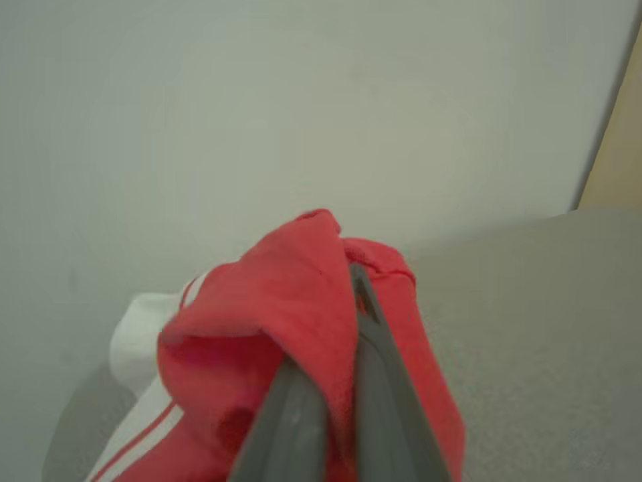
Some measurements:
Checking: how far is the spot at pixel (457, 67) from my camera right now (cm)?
48.8

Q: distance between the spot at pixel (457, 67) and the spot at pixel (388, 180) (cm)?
20.3

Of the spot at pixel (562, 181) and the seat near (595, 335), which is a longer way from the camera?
spot at pixel (562, 181)

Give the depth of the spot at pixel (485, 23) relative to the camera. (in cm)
47.1

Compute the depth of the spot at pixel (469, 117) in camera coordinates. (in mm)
549

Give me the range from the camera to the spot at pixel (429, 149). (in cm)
53.9

